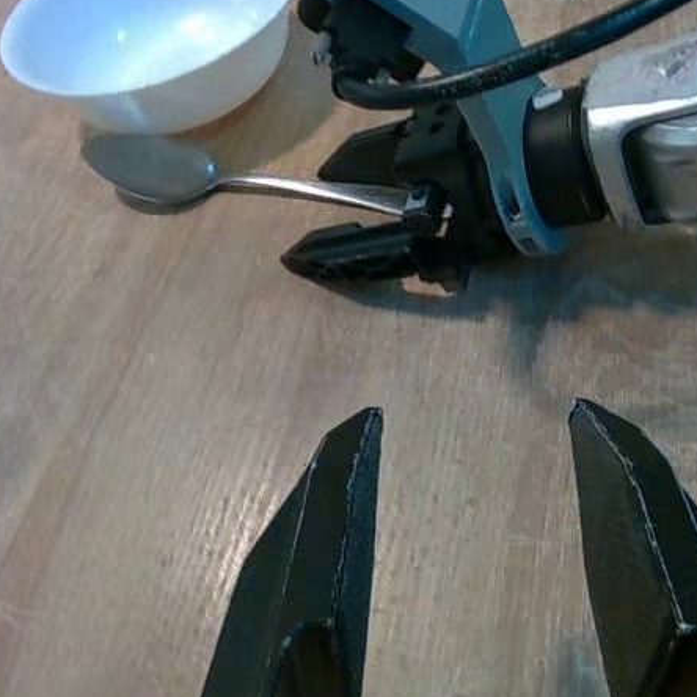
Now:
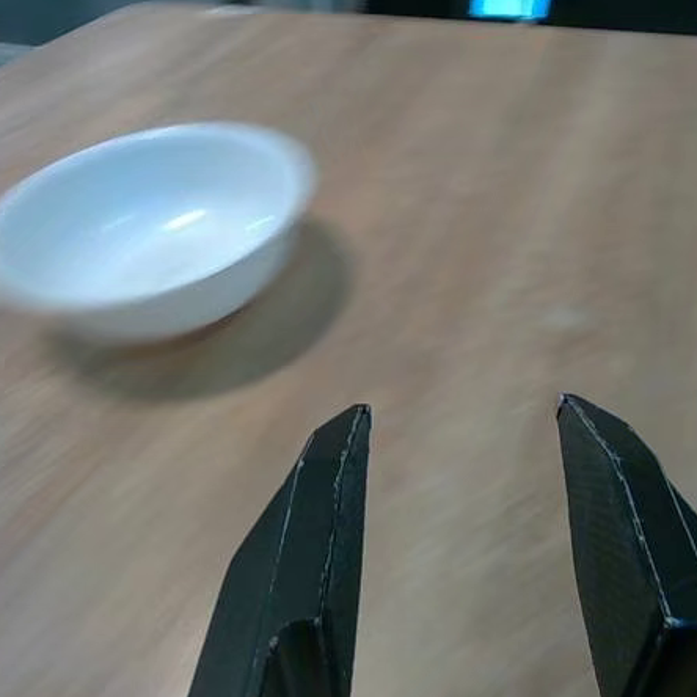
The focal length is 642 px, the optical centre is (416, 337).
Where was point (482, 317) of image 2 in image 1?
hidden
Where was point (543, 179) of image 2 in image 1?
out of view
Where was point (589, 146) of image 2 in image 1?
out of view
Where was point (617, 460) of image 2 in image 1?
on the gripper
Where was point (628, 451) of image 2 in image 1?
on the gripper
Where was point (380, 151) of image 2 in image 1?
out of view
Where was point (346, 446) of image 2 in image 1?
on the gripper
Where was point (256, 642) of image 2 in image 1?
on the gripper
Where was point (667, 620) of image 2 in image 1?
on the gripper
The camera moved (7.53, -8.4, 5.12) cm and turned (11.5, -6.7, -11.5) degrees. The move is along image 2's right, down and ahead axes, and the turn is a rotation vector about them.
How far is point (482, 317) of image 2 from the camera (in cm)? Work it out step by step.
In image 1: hidden, so can't triangulate
Depth by eye ≈ 32.4 cm
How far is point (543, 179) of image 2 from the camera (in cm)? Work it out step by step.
In image 1: out of view, so can't triangulate
Depth by eye ≈ 42.1 cm
